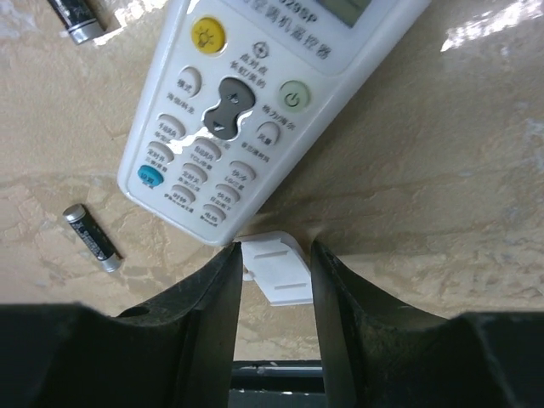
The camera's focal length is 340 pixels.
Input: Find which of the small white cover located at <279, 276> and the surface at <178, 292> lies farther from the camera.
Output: small white cover located at <279, 276>
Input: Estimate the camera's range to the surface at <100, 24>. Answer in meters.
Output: 0.107
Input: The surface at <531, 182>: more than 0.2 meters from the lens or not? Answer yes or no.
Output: No.
